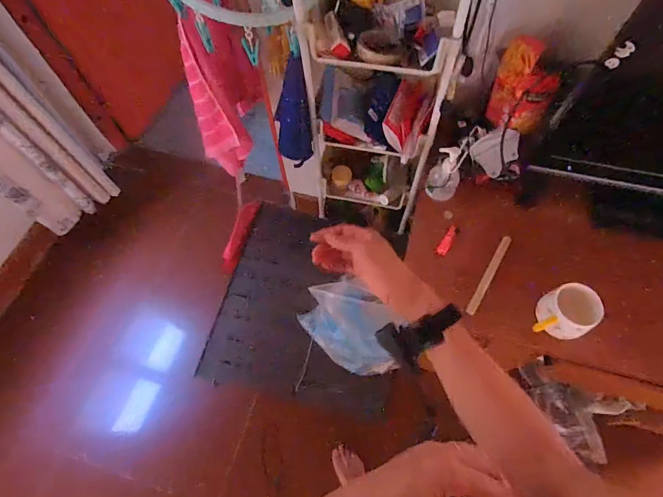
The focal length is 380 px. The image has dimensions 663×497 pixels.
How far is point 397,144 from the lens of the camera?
89.3cm

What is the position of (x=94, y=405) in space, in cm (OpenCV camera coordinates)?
(-126.8, 84.3, 203.9)

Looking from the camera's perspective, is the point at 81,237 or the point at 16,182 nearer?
the point at 16,182

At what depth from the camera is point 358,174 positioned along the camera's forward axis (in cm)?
115.7

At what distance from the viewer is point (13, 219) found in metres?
1.450

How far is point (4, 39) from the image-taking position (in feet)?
4.266

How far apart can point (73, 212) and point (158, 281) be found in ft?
1.965

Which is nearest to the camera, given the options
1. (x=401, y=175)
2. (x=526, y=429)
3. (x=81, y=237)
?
(x=526, y=429)

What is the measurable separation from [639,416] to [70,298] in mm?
2174

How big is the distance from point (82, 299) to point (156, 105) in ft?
3.437

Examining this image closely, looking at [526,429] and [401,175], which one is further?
[401,175]

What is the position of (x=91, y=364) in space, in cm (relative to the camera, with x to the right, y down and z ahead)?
(-114.4, 55.7, 181.7)

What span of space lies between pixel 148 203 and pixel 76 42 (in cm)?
77.8

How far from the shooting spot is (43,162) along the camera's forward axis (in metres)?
1.405

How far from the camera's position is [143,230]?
201.2 cm

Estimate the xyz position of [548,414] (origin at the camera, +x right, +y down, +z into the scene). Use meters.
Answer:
(0.765, 0.585, 1.338)

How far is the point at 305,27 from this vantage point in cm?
69.1

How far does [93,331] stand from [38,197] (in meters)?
0.690

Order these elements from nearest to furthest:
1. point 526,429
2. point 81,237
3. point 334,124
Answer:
point 526,429
point 334,124
point 81,237

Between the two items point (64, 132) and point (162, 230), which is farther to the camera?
point (162, 230)

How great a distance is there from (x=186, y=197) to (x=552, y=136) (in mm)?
1885

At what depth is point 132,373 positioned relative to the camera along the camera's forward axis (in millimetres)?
2183

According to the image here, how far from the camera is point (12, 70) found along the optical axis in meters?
1.244
